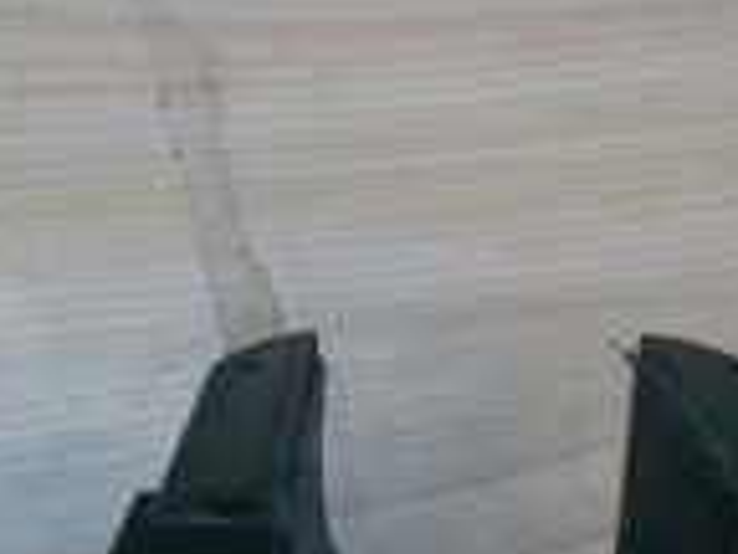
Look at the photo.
real distance the spot at [468, 382] to the spot at [222, 259] - 4 cm
the spot at [135, 289] camera depth - 16 cm
farther one between the spot at [222, 259] and the spot at [607, 79] - the spot at [607, 79]
